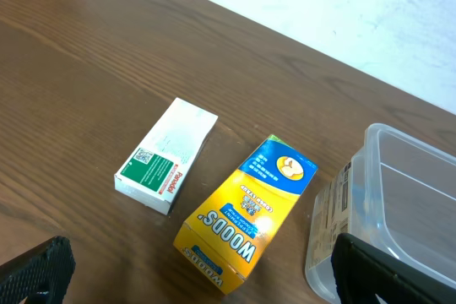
If the container at (392, 199) must end up exactly halfway across the photo, which way does it travel, right or left?
=> Left.
Would tapping the container at (392, 199) from the left move it closer to the middle of the image?
=> No.
